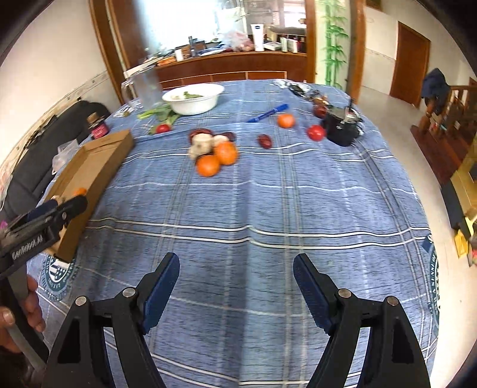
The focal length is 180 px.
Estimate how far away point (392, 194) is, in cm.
18.9
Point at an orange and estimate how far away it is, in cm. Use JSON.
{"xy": [207, 164], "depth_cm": 25.0}
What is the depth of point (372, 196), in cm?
20.0
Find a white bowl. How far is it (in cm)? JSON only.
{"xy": [189, 106], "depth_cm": 36.5}
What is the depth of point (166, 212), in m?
0.234
